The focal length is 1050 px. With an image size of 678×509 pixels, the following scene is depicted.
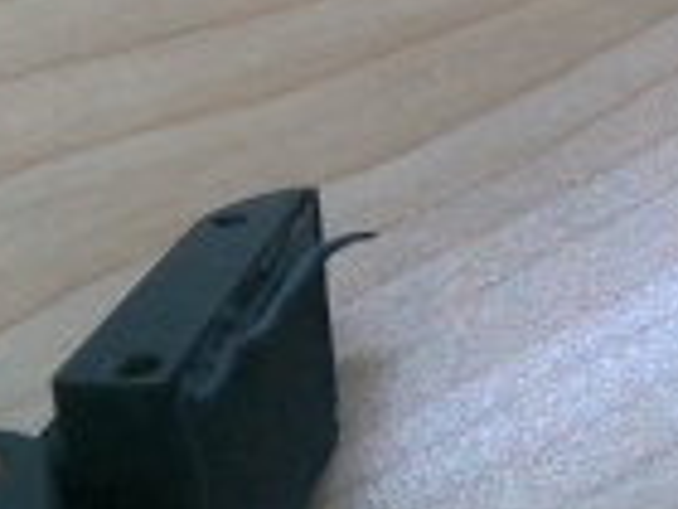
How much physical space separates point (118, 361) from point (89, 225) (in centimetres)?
5.4

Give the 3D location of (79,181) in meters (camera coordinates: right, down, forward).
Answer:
(-0.028, -0.008, 0.126)

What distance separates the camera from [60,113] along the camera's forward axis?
0.131 metres

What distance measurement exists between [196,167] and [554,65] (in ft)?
0.143

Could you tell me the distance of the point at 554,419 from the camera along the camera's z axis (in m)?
0.105

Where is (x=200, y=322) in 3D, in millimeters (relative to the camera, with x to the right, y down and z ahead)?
(-9, 5, 75)

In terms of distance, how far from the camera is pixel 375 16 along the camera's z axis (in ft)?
0.436

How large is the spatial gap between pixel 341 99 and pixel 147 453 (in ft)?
0.218

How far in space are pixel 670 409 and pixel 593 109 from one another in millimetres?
39

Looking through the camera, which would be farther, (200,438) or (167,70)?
(167,70)

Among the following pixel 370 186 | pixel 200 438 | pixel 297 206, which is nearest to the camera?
pixel 200 438

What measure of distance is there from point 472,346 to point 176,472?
47 mm

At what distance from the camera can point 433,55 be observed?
129 millimetres

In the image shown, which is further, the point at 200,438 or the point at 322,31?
the point at 322,31

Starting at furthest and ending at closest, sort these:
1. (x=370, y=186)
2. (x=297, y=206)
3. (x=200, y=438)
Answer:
(x=370, y=186), (x=297, y=206), (x=200, y=438)

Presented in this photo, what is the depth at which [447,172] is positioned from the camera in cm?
12.1

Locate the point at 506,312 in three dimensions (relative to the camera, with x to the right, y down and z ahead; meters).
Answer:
(0.018, 0.006, 0.112)

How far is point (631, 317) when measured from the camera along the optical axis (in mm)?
109

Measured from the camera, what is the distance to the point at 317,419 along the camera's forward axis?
0.306 feet

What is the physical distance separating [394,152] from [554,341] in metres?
0.030

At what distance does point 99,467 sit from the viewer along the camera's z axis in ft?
0.232

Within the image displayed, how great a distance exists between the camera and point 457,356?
0.361 feet

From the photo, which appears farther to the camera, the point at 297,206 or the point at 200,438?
the point at 297,206
